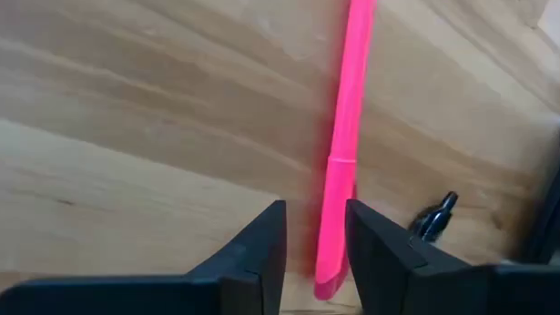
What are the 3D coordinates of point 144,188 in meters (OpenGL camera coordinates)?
(-0.048, -0.011, -0.106)

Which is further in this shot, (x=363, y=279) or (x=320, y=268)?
(x=320, y=268)

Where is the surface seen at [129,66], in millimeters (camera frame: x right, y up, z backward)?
(-49, 30, -97)

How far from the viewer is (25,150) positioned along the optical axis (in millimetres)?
91

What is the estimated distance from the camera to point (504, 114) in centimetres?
17.8

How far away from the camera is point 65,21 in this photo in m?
0.089

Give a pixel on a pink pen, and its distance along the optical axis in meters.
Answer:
(344, 132), 0.125 meters

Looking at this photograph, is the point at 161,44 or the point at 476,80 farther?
the point at 476,80

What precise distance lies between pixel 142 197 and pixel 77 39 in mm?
54

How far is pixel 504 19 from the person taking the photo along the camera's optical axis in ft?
0.529

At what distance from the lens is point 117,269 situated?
0.108 metres

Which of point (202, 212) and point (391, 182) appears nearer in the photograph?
point (202, 212)

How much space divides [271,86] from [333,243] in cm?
7.3

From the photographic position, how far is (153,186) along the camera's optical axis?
0.107 m

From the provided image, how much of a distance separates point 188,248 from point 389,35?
5.00 inches

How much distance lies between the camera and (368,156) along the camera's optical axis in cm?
14.3

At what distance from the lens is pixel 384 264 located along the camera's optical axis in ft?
0.222

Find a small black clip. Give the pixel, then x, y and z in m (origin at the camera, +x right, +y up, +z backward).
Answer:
[435, 217], at (0.087, -0.033, -0.162)
